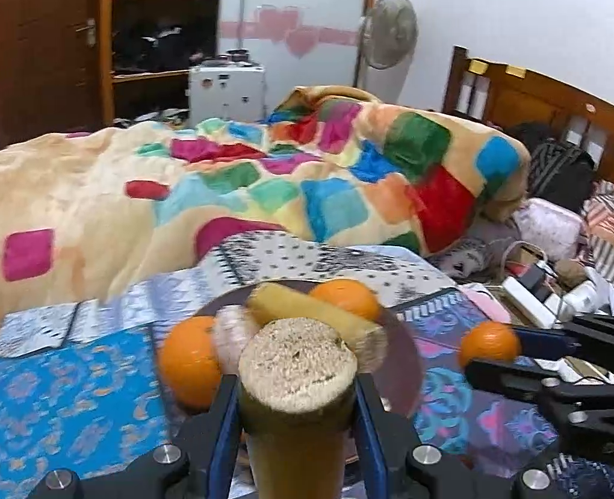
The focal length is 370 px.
How much further away from here is the point at <386, 133> than the point at <170, 358>? Measure in metres.
0.58 m.
How far is the point at <312, 412> from where the picture was taken? Measure in metres.
0.09 m.
how far away is the point at <247, 259> from the camera in this shot
Measure in metres.
0.45 m.
I'd like the distance from the camera to the point at <270, 30>. Measure in metres.
1.81 m.
Compare the depth of the point at <142, 268> and the point at <43, 56>; which is closer to the camera?
The point at <142, 268>.
How far does the point at <247, 259> sit from the point at <170, 358>? Measure in metres.
0.24 m.
Next, the distance between the point at <312, 412> and the point at <386, 133>. Measure in metres.
0.79 m.
